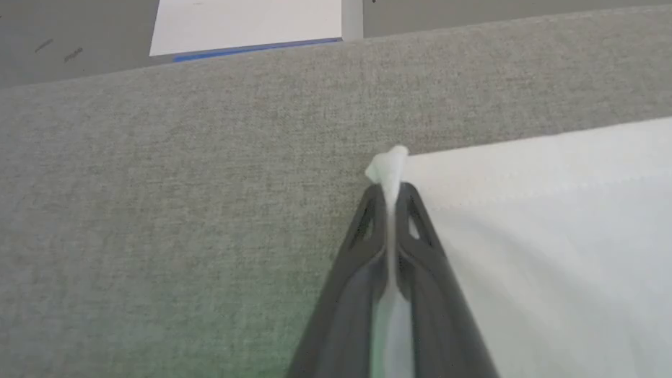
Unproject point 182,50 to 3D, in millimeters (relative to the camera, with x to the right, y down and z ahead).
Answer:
(-165, -151, 398)

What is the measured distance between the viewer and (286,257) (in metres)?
0.105

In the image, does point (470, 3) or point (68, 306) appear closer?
point (68, 306)

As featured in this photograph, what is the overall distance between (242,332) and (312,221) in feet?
0.116

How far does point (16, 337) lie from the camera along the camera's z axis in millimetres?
119

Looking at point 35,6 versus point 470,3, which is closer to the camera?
point 470,3

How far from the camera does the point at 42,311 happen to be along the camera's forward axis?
119 millimetres

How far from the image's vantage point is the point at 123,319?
4.41 inches

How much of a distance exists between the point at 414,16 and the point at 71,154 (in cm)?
48.7

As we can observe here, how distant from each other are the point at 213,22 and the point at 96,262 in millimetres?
353

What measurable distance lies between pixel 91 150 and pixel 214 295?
0.074 m

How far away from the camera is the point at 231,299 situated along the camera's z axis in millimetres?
106

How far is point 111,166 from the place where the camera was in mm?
131

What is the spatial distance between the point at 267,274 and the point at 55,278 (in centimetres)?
7.0

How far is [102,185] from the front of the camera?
12.9 cm

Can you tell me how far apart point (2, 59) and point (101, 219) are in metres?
0.773

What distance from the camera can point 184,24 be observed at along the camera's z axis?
407mm

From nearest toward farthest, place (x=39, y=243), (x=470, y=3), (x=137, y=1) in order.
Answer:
1. (x=39, y=243)
2. (x=470, y=3)
3. (x=137, y=1)

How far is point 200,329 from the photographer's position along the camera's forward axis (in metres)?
0.106

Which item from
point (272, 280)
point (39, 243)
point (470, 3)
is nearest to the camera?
point (272, 280)

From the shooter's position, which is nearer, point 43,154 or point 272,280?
point 272,280

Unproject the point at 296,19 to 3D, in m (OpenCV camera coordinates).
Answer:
(-0.042, -0.180, 0.377)

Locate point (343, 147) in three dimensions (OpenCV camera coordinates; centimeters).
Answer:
(0.2, -1.3, 11.3)
